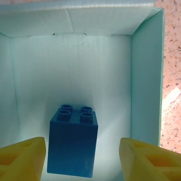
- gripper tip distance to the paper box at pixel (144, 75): 63 mm
